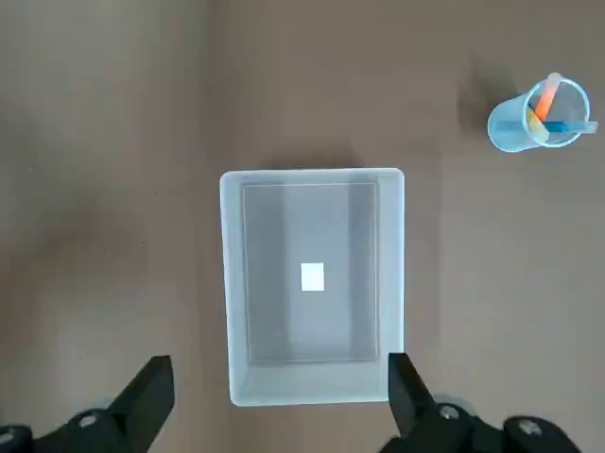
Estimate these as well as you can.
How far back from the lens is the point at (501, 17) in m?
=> 0.552 m
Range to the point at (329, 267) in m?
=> 0.586 m
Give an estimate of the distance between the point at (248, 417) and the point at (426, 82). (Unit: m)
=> 0.610 m
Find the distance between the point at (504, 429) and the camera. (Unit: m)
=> 0.096 m
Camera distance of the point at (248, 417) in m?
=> 0.604 m
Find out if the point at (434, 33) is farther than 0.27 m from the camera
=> Yes
